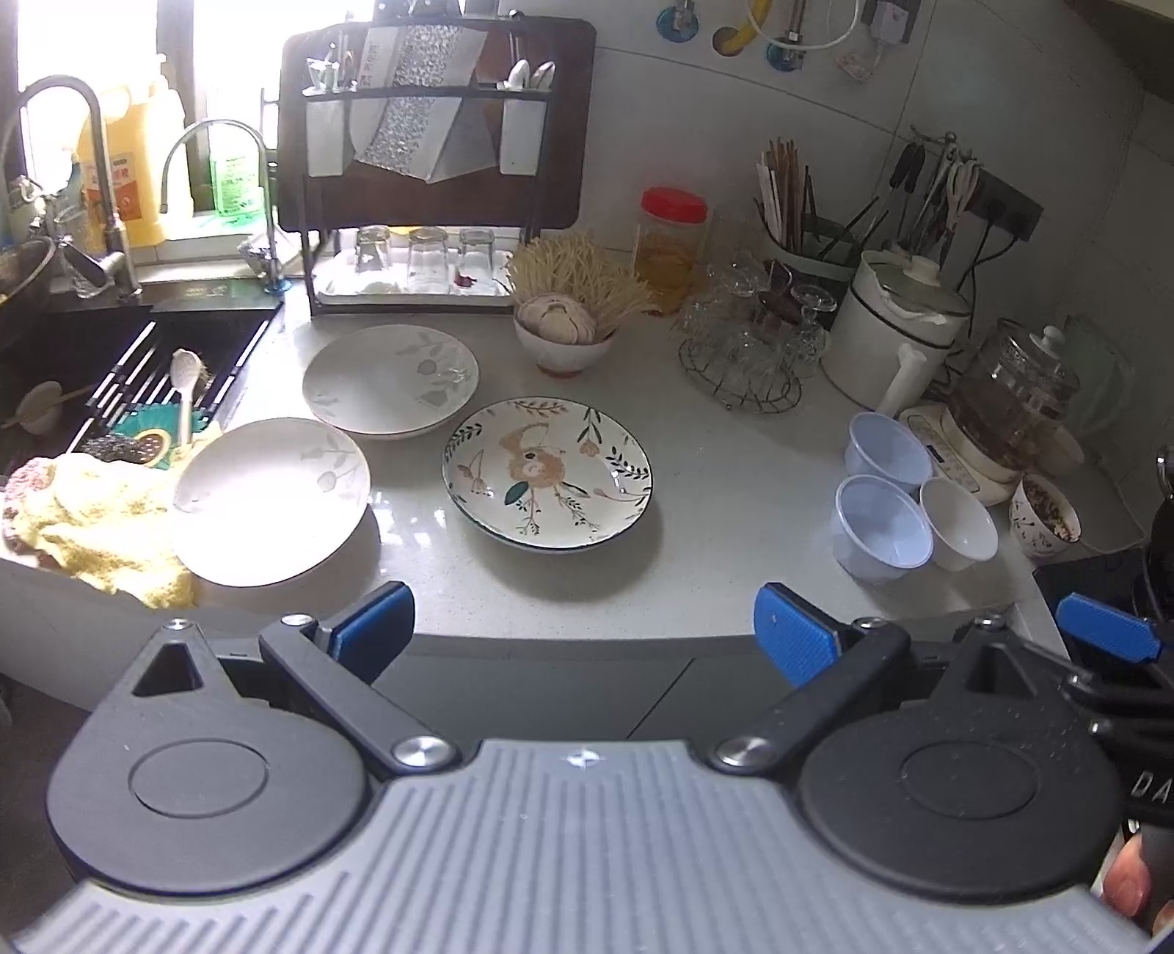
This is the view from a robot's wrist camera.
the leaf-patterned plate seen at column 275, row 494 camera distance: 17 inches
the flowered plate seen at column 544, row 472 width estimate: 7 inches
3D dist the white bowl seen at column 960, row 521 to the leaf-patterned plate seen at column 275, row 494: 29 inches
